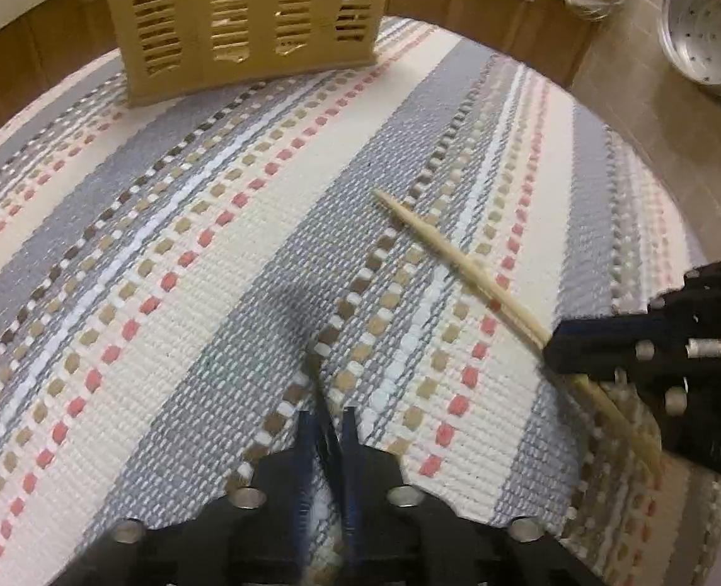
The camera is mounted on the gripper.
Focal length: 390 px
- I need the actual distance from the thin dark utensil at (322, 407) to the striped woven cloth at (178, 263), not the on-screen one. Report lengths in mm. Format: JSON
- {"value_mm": 85}
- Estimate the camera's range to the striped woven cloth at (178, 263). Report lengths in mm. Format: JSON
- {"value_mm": 151}
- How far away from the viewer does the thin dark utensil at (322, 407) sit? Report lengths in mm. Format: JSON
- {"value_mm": 131}
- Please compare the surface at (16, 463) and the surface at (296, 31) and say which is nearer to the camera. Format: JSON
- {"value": "surface at (16, 463)"}
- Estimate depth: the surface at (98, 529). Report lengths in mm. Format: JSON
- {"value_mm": 94}
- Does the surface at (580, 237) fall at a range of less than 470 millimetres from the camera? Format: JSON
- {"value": true}
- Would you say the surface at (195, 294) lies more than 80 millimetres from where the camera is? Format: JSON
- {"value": true}
